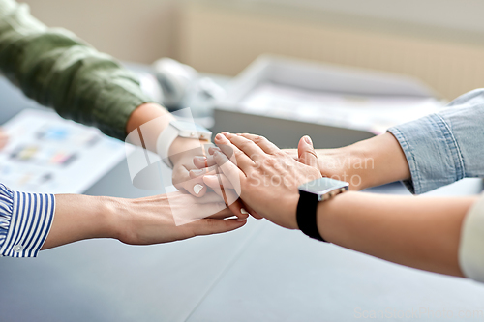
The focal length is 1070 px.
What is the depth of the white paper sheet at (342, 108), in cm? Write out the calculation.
Edges: (247, 94), (433, 112)
Actual span ≈ 33.1 cm
Span in pixels = √((433 − 247)² + (112 − 94)²) = 187 px
Distance from the camera = focal length × actual span / span in pixels = 1070 × 33.1 / 187 = 189.4 cm
